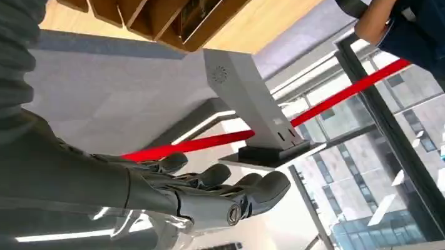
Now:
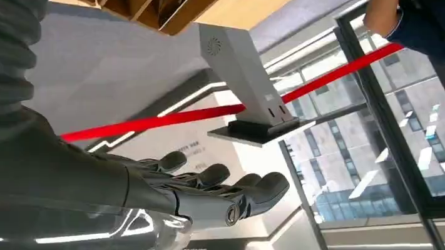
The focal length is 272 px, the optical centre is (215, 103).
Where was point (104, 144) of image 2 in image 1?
hidden
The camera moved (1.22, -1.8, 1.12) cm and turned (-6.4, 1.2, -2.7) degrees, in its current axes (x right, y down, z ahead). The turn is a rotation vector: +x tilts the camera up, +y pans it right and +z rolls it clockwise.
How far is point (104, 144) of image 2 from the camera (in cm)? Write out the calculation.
Match in image 1: hidden, so can't triangulate
Depth ≈ 439.1 cm
